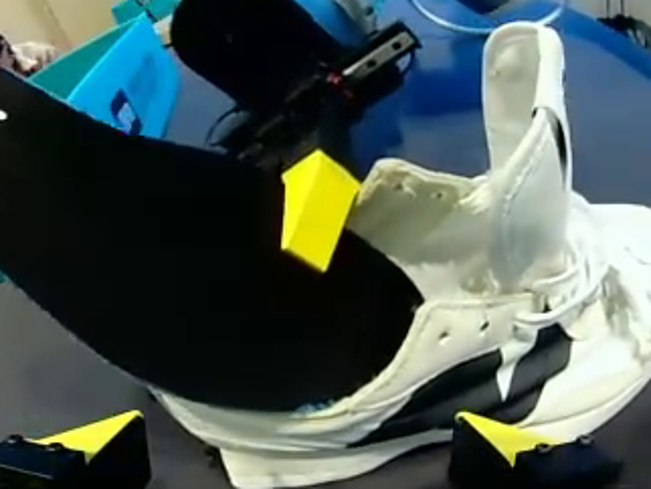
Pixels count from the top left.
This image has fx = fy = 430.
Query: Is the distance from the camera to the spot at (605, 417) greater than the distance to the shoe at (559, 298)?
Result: yes
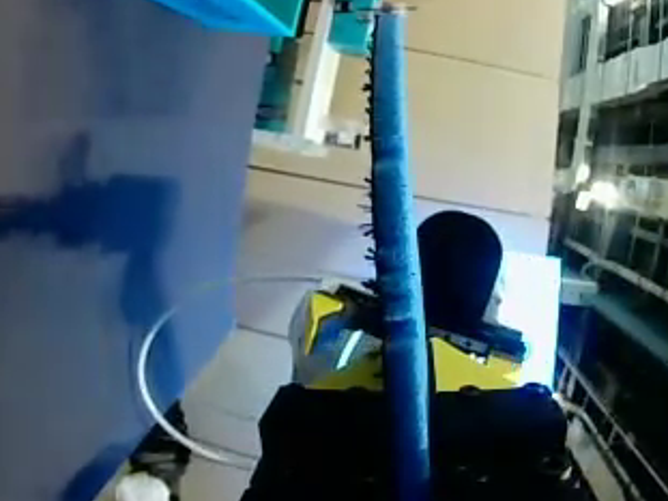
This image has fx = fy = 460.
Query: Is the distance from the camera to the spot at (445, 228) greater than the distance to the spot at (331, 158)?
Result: no
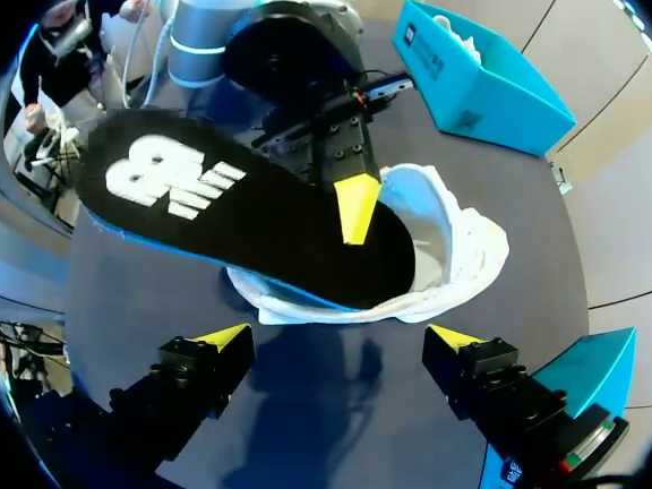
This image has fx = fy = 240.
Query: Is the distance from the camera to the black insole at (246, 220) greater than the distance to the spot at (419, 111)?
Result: no
